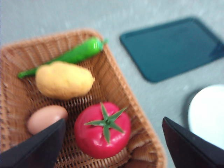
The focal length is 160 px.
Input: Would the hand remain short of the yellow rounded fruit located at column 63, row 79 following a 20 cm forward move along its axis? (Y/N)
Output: N
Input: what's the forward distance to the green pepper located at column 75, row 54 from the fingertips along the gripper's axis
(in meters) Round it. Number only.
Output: 0.20
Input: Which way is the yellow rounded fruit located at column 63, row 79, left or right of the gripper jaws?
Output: left
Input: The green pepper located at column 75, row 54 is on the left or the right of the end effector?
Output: left
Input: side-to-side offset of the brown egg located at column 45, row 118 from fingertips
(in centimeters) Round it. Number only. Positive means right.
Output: -10
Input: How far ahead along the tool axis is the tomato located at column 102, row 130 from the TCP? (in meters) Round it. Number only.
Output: 0.07
